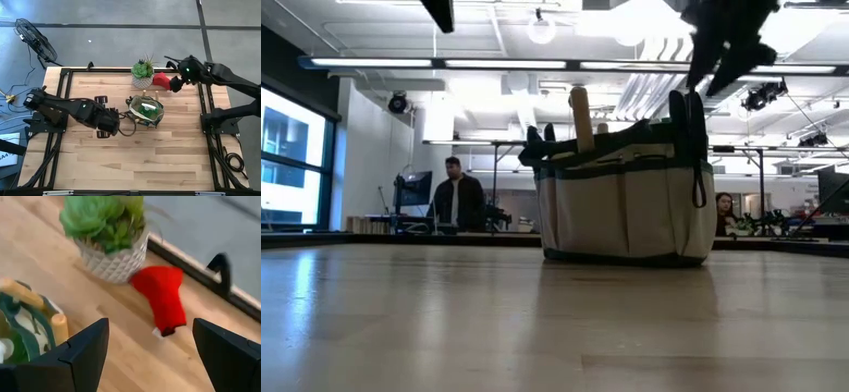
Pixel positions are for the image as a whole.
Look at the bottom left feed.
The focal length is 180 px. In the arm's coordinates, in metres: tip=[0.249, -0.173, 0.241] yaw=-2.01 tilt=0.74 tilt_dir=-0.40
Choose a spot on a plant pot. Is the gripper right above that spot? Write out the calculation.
Plant pot: pixel (113, 262)
Going straight down, the gripper lands at: (147, 351)
Error right in the image ≈ -0.054 m
Error up in the image ≈ 0.131 m
Image right, in the arm's axes = (cos(yaw), sin(yaw)) = (cos(-2.01), sin(-2.01)) = (-0.425, -0.905)
Image up, in the arm's axes = (-sin(yaw), cos(yaw)) = (0.905, -0.425)
Move = error right * image right + error up * image up = -0.054 * (-0.425, -0.905) + 0.131 * (0.905, -0.425) = (0.142, -0.007) m
Target = tip + move = (0.249, -0.173) + (0.142, -0.007) = (0.391, -0.180) m
Length of the move = sqrt(0.142^2 + (-0.007)^2) = 0.142 m
Lined up (within 0.02 m)? 0.142 >= 0.02, so no
